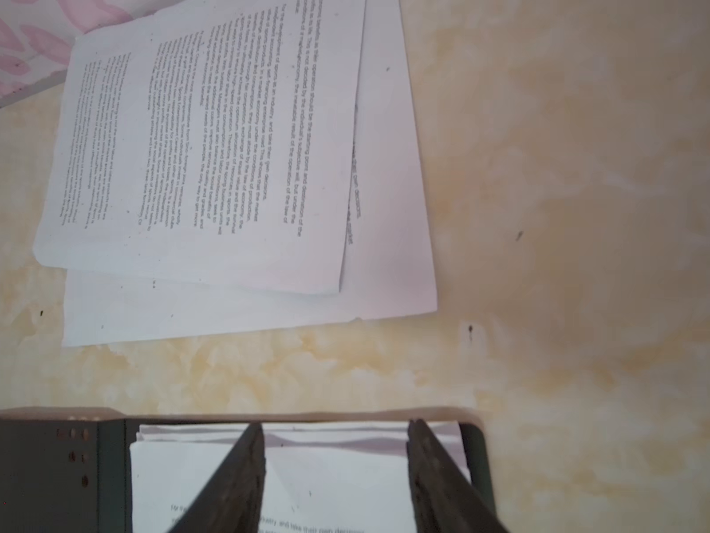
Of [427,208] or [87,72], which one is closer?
[427,208]

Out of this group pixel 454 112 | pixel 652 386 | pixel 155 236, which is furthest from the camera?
pixel 155 236

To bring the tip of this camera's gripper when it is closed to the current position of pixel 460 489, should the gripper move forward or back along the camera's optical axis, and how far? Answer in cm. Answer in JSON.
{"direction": "back", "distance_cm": 2.7}

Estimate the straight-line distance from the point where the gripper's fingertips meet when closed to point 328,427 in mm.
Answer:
69

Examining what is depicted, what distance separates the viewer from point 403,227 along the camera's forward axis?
16.0cm

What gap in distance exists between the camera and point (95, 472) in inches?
7.81

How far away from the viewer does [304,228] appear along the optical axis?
177 millimetres

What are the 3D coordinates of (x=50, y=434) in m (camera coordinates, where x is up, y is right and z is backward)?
(-0.123, -0.239, -0.216)

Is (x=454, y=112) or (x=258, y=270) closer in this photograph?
(x=454, y=112)

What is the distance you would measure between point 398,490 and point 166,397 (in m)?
0.160

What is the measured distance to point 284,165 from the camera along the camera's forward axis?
0.186 metres

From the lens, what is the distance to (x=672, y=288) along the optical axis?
0.127 meters

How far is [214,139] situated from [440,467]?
0.221 meters

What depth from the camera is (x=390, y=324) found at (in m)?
0.157

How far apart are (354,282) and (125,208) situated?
0.657 ft

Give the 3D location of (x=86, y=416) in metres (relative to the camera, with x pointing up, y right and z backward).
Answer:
(-0.109, -0.208, -0.215)

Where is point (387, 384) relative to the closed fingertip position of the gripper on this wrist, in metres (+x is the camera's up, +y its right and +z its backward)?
(-0.006, 0.024, -0.061)

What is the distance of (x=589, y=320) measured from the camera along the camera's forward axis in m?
0.134

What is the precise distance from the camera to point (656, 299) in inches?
5.06

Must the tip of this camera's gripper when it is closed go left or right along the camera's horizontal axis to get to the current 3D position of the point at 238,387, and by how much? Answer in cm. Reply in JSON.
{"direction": "left", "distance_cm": 6.5}

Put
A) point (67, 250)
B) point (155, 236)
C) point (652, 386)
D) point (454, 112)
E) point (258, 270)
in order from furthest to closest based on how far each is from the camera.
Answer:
1. point (67, 250)
2. point (155, 236)
3. point (258, 270)
4. point (454, 112)
5. point (652, 386)

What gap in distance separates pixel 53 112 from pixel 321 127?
298mm

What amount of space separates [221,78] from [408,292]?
194 mm

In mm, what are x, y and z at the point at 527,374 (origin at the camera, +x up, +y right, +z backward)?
(-45, 76, -138)

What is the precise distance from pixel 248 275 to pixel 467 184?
135mm

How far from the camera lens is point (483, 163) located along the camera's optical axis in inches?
6.02

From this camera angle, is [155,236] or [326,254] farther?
[155,236]
